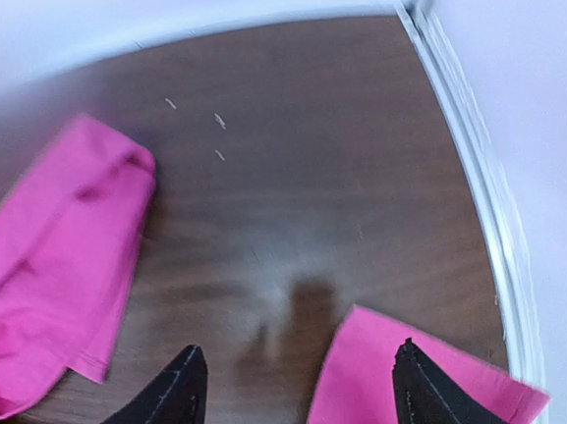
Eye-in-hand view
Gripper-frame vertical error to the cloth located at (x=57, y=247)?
5.5 cm down
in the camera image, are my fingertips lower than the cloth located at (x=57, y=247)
yes
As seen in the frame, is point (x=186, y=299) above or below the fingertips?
above
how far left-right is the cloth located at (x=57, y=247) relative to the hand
20.7 cm left
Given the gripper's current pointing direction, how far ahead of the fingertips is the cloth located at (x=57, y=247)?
13.0 cm
